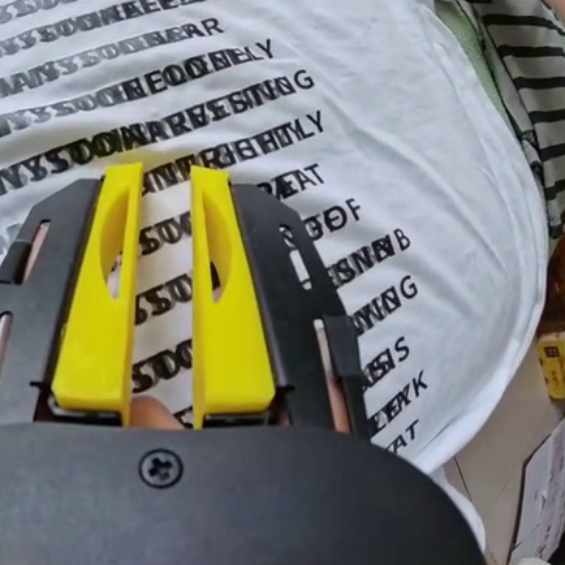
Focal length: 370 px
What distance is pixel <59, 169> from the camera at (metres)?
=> Somewhere near 0.167 m.
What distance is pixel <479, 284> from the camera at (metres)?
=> Somewhere near 0.308 m.
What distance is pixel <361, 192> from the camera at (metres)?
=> Somewhere near 0.255 m.
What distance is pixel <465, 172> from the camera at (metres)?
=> Somewhere near 0.311 m.
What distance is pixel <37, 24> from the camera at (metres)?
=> Somewhere near 0.161 m.
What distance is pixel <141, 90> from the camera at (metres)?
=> Somewhere near 0.192 m.
